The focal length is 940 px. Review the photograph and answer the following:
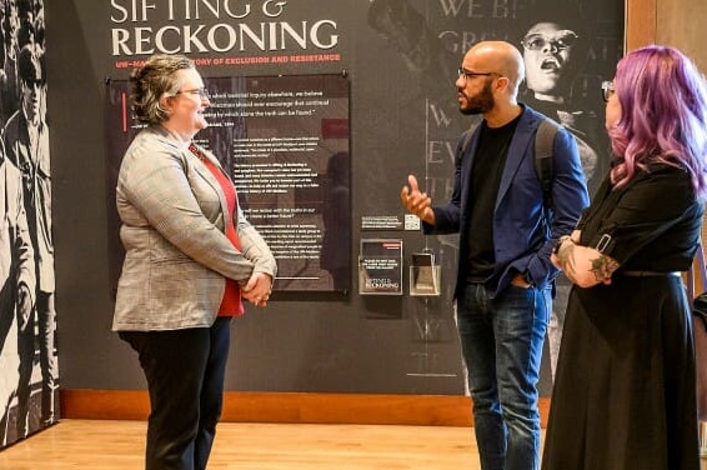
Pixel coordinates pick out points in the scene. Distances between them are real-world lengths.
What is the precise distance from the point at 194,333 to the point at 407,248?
2.44m

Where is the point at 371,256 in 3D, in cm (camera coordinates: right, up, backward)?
(10, -12, -526)

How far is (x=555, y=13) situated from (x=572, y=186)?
7.15 ft

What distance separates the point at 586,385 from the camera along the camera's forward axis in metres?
2.51

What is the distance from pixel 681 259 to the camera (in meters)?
2.44

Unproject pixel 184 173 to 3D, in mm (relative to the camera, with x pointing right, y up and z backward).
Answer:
(-538, 195, -2990)

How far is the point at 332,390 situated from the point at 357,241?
856 mm

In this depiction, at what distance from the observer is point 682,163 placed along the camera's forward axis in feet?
7.82

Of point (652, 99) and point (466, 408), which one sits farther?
point (466, 408)

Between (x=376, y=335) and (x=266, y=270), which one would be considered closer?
(x=266, y=270)

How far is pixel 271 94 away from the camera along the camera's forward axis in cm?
528

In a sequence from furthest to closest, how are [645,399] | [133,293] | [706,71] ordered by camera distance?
1. [706,71]
2. [133,293]
3. [645,399]

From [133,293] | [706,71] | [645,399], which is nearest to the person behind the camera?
[645,399]

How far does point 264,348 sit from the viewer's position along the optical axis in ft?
17.5

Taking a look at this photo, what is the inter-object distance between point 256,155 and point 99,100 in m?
0.97

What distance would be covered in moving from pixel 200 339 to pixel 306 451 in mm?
1856

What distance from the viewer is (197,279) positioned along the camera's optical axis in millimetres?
2975

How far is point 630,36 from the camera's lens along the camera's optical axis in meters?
4.89

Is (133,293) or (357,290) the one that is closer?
(133,293)

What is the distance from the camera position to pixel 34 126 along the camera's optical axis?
522 centimetres

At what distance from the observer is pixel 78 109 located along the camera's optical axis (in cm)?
540

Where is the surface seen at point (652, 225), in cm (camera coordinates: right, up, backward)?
(73, 2, -238)

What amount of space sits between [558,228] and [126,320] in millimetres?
1484
